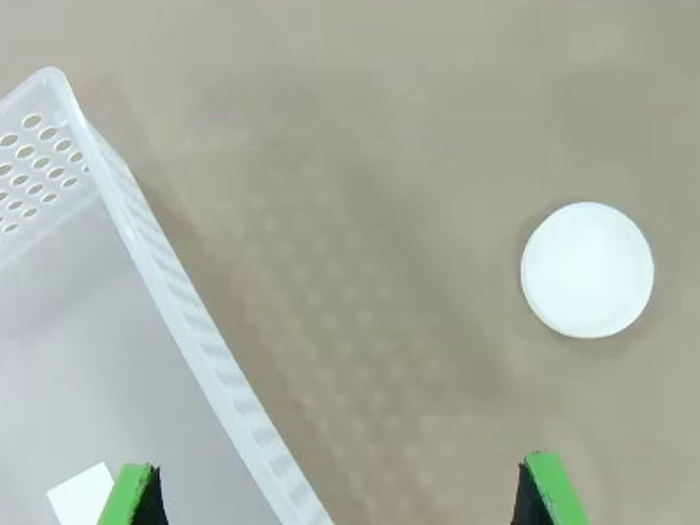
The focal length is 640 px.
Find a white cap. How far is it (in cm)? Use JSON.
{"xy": [585, 260], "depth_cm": 23.7}
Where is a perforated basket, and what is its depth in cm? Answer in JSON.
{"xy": [39, 343], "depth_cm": 26.5}
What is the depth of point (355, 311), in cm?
25.3
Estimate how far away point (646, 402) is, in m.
0.236
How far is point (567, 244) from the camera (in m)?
0.239
